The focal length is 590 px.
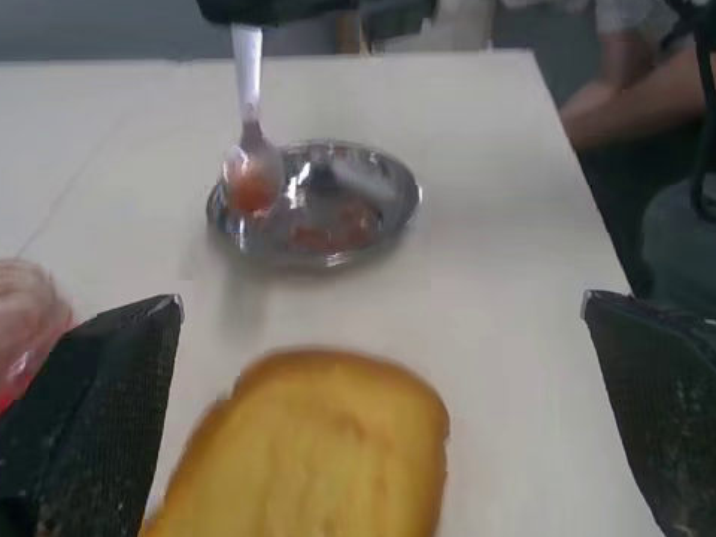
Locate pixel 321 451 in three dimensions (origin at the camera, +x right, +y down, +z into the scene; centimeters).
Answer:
(-1.5, 7.3, 23.7)

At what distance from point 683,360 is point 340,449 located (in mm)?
180

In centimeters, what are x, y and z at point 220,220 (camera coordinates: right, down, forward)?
(-8.7, -3.0, 36.7)

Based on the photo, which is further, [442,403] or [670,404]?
[442,403]

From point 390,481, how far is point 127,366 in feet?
0.564

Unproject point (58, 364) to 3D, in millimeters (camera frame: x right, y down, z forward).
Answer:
(-35, 11, 68)

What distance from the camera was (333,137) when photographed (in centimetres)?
47.8

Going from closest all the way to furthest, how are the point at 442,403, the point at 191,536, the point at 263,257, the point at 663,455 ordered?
the point at 663,455 < the point at 191,536 < the point at 442,403 < the point at 263,257

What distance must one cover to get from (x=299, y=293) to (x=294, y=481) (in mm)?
132

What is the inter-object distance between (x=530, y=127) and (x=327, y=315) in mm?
260

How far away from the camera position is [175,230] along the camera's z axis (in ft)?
1.285

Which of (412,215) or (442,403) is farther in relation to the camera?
(412,215)

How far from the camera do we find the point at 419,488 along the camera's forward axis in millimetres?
225

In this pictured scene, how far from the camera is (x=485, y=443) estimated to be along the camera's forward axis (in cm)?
25.9

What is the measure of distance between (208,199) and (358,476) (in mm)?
222

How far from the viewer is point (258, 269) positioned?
358mm

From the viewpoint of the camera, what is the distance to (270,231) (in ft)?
1.247

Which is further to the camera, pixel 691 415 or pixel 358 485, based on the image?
pixel 358 485

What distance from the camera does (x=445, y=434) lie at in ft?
0.819

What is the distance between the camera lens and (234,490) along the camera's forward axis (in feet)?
0.733

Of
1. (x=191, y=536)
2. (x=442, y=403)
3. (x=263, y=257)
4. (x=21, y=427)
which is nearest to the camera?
(x=21, y=427)

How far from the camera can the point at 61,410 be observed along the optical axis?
61 mm
